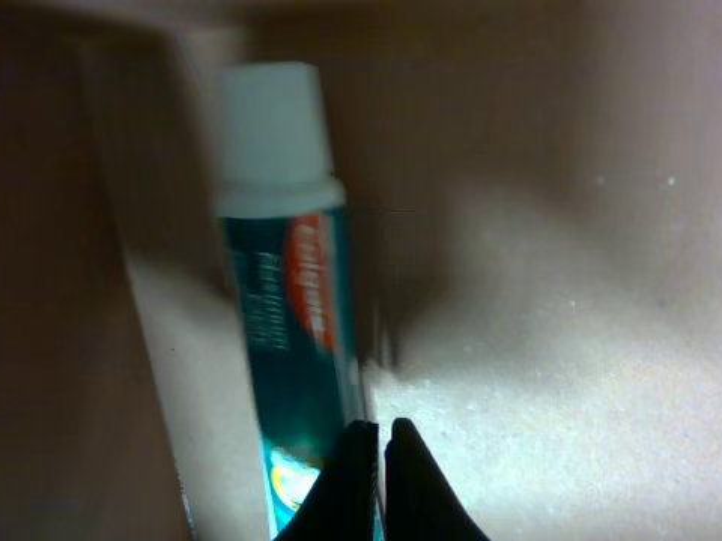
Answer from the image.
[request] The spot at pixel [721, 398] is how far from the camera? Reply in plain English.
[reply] The z-distance from the camera to the spot at pixel [721, 398] is 10.5 cm.
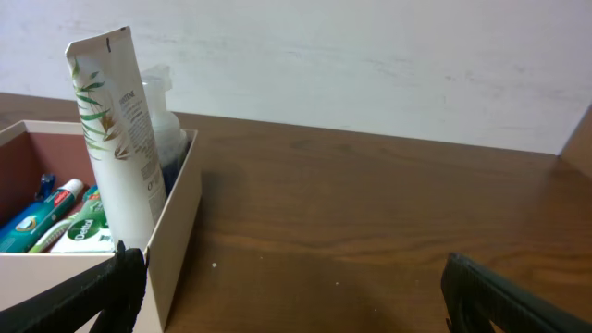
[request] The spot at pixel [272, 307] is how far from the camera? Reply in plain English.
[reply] The z-distance from the camera to the spot at pixel [272, 307] is 26.8 cm.
